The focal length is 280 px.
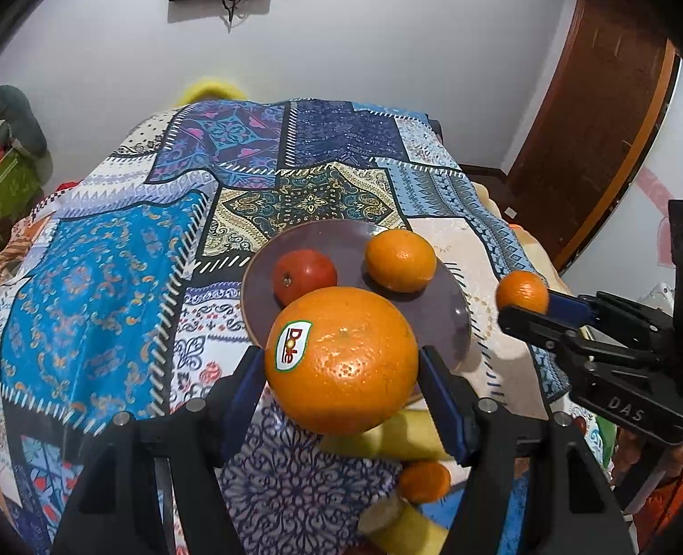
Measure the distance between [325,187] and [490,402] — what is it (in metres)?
0.31

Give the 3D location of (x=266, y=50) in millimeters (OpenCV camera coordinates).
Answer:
(-313, -940, 819)

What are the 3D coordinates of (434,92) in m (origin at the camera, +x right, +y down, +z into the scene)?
(0.512, -1.021, 1.206)

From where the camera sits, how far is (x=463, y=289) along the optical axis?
267mm

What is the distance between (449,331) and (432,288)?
0.05 m

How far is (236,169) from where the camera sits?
0.34m

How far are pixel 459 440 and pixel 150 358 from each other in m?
0.20

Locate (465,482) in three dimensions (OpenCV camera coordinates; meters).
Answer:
(0.092, 0.153, 0.148)

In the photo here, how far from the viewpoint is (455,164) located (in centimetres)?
45.0

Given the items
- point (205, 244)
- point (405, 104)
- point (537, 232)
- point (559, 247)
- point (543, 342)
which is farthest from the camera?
point (537, 232)

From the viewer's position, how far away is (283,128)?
0.42 meters

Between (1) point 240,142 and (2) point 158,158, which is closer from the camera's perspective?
(2) point 158,158

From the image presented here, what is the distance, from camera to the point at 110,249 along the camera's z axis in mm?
197

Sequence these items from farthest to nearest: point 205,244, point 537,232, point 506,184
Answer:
1. point 506,184
2. point 537,232
3. point 205,244

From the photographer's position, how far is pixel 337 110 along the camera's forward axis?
18.29 inches

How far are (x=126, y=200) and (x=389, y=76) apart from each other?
1315mm

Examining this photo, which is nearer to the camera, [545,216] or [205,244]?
[205,244]

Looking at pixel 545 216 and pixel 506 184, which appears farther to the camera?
pixel 506 184

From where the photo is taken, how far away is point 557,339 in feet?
0.35

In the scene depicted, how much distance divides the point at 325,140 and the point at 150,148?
284mm

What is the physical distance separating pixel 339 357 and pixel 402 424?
0.317 ft

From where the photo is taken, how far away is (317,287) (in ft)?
0.64

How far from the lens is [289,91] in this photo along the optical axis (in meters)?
1.02
